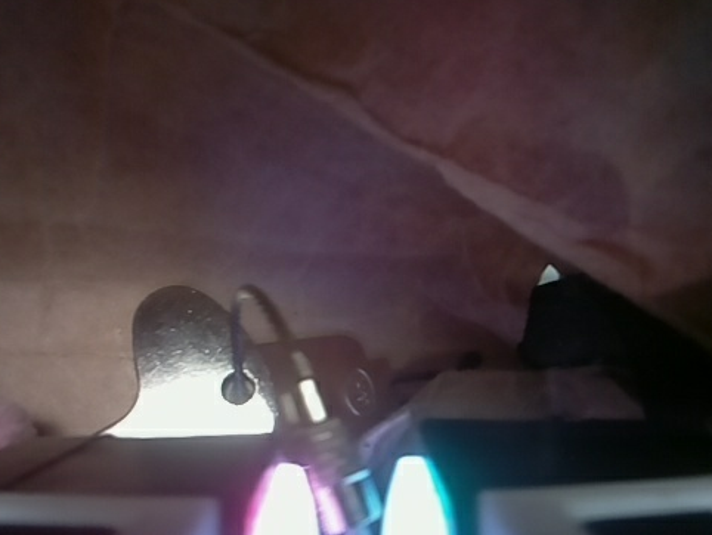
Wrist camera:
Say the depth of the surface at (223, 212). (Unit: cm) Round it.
8 centimeters
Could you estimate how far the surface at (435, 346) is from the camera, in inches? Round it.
4 inches
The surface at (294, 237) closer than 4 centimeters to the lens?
No
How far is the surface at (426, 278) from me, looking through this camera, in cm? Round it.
9 centimeters
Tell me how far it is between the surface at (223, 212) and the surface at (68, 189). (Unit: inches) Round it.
1 inch
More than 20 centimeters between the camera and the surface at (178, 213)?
No
